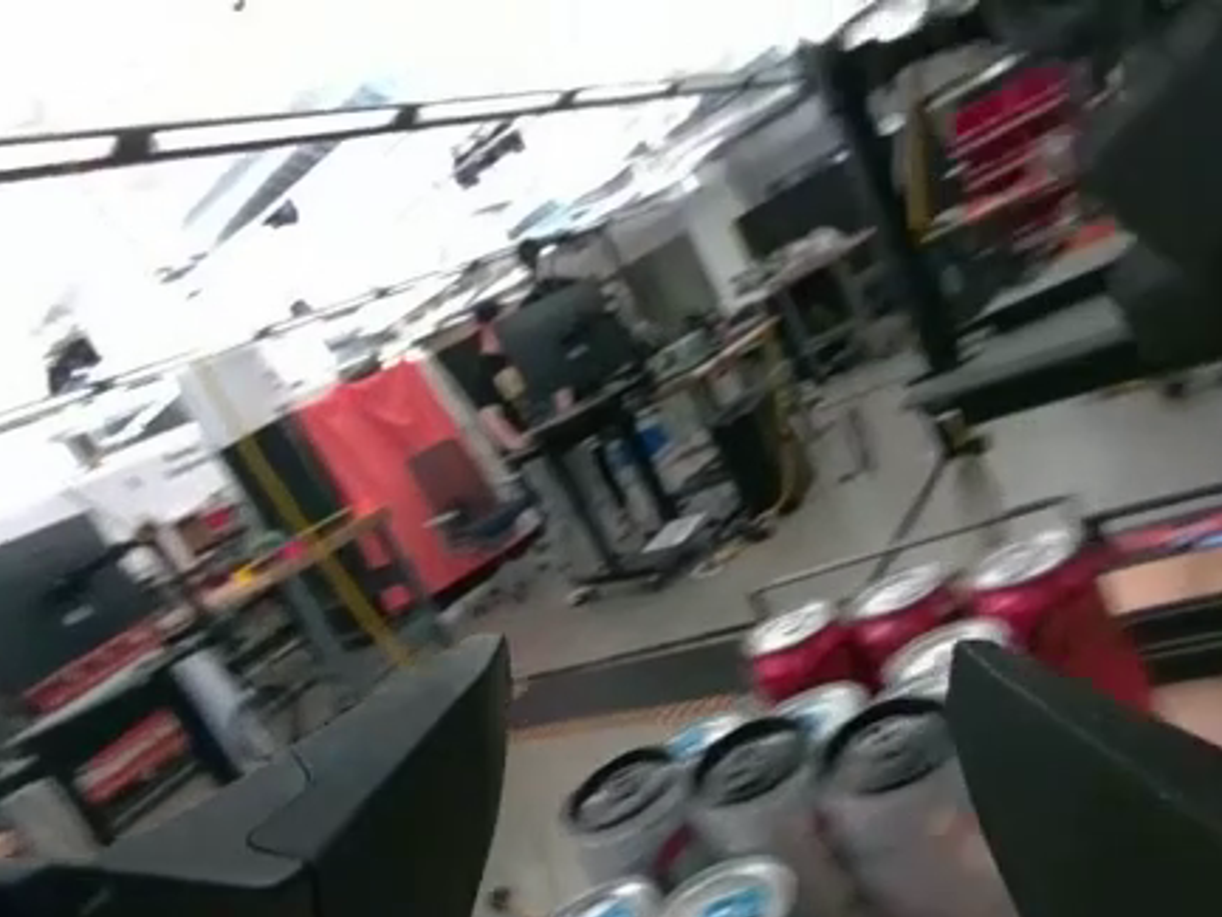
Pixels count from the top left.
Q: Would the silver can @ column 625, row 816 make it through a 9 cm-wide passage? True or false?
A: True.
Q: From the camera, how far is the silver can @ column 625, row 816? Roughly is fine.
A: 36 cm.
